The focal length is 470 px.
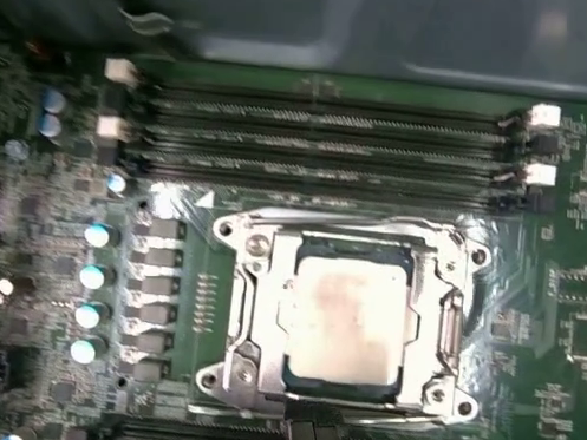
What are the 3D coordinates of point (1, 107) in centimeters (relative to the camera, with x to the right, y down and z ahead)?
(-11.3, -4.3, 17.9)

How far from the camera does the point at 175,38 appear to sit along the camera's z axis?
17.4 centimetres

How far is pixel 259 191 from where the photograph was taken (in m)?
0.18

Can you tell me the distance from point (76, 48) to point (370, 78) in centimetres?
11.5

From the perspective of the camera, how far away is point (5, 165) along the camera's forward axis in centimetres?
17.7

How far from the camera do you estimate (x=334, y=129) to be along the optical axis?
7.06 inches

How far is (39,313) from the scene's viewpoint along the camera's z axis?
0.562 feet

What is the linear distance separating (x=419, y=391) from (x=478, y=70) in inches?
4.67

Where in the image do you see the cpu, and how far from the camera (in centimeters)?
[345, 319], 16.6 centimeters

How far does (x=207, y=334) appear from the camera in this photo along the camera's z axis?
0.565 feet

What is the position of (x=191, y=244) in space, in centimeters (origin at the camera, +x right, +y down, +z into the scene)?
(-3.8, 0.9, 17.5)

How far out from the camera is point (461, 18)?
0.14 m

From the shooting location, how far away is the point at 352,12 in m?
0.14

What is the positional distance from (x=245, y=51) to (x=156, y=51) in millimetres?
34

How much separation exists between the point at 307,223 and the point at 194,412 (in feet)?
0.27
